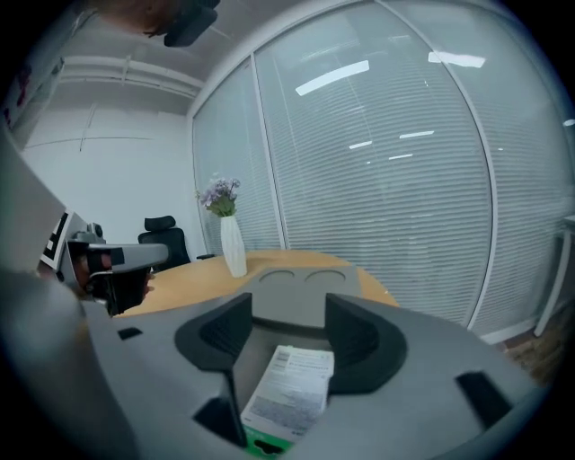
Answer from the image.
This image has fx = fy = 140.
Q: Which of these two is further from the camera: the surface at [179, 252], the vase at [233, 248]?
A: the surface at [179, 252]
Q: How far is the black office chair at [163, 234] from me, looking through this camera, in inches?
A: around 44.9 inches
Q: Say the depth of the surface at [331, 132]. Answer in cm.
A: around 56.0 centimeters
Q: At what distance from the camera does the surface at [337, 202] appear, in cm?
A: around 62.1 centimeters
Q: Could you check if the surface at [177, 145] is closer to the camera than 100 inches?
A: yep
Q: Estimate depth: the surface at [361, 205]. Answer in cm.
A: around 56.2 centimeters
